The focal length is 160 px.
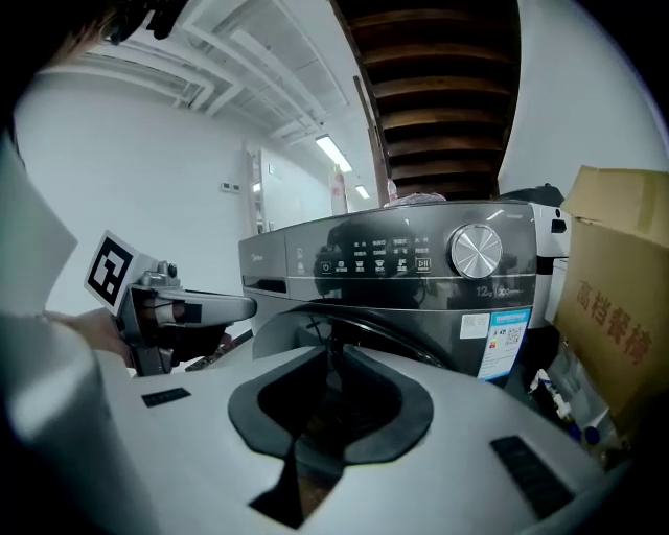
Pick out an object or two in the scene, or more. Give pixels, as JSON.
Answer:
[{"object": "brown cardboard box", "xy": [617, 313]}]

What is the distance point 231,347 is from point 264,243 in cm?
140.0

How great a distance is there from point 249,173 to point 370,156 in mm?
2162

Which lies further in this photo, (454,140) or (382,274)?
(454,140)

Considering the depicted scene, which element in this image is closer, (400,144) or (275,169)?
(400,144)

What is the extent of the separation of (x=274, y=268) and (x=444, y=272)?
28.3 centimetres

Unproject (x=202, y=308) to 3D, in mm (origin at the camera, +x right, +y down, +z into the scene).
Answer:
(-126, 37, 121)

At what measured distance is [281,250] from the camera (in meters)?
0.281

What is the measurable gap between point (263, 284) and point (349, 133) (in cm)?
254.5

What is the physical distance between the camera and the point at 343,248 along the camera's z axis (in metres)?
0.220

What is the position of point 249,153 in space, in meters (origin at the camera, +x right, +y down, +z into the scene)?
(-0.939, -1.268, 1.357)

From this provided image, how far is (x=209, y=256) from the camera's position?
109.1cm

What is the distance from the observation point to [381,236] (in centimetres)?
19.4

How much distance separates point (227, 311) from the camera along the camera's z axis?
138 mm

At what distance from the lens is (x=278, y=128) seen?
4.778 ft

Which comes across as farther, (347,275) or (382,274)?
(347,275)

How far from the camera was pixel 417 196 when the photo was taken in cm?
87.8

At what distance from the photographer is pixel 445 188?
143.8 cm
